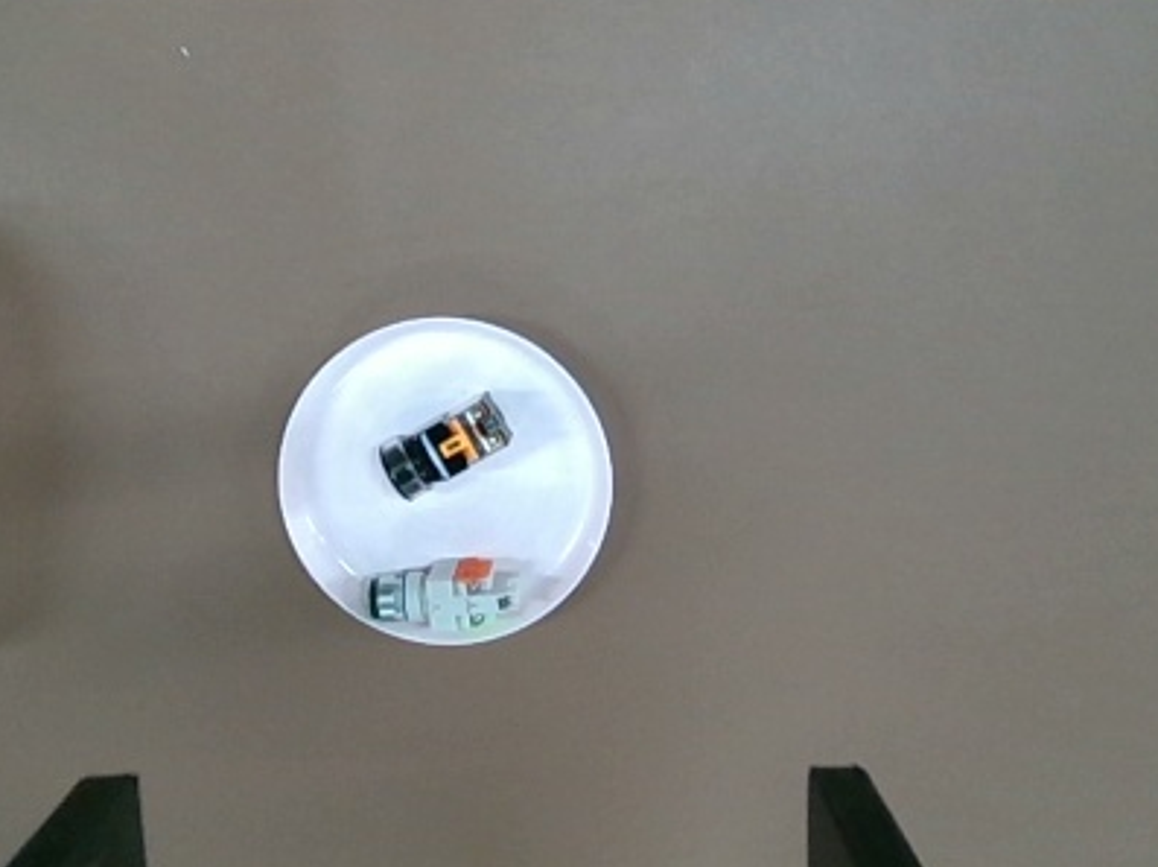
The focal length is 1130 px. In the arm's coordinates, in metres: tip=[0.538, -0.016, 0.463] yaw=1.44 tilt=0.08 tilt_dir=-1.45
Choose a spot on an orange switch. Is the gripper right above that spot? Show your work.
Orange switch: at (447, 448)
Where the gripper would land: (584, 374)
Offset right in the picture ≈ -0.070 m
Offset up in the picture ≈ -0.033 m
Picture right, in the arm's axes = (cos(yaw), sin(yaw)) = (cos(1.44), sin(1.44)) = (0.130, 0.991)
Picture up, in the arm's axes = (-sin(yaw), cos(yaw)) = (-0.991, 0.130)
Move = offset right × picture right + offset up × picture up = -0.070 × (0.130, 0.991) + (-0.033) × (-0.991, 0.130) = (0.024, -0.074) m
Target = tip + move = (0.538, -0.016) + (0.024, -0.074) = (0.562, -0.090) m
Length of the move = √(0.024² + (-0.074)²) = 0.078 m
Lined up (within 0.02 m)? 0.078 ≥ 0.02, so no
